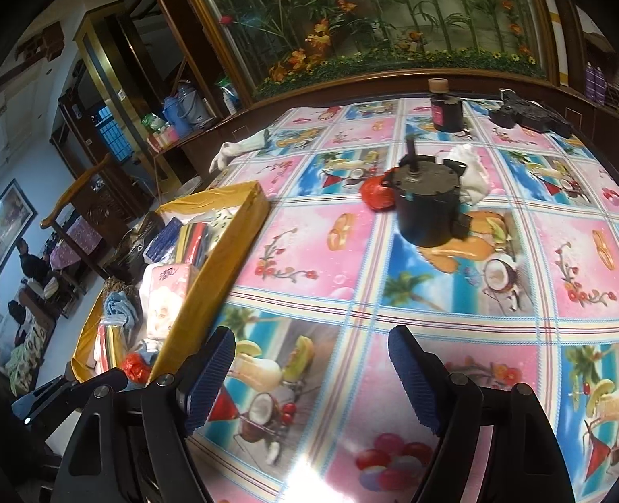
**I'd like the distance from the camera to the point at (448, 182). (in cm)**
16.5 centimeters

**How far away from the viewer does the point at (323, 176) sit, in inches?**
13.2 inches

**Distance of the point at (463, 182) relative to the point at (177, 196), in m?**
2.104 meters

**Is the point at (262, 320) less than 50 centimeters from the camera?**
yes

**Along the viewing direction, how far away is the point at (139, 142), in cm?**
167.0 centimeters

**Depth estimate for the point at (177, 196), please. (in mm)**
1840 millimeters

